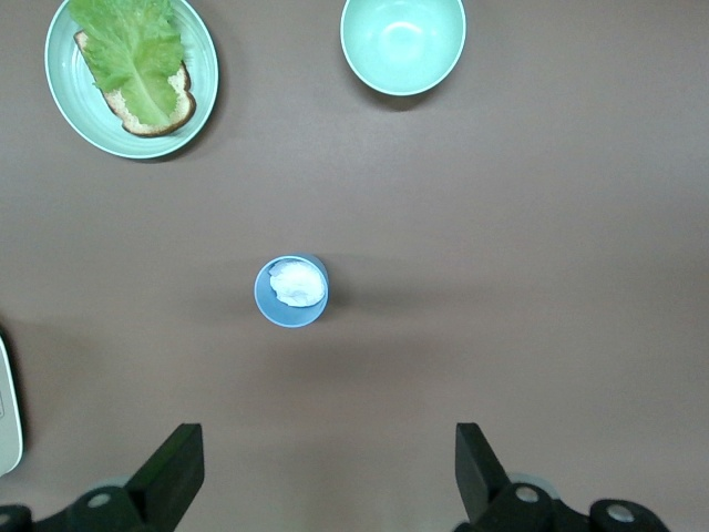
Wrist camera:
- What would it take, sideways and vertically, for the arm to point at the grey-blue cup @ column 291, row 292?
- Go 69 mm to the left and 7 mm up.
- Compute the distance along the gripper's forward axis from the finger tips to the grey-blue cup @ column 291, row 292.
- Estimated 347 mm.
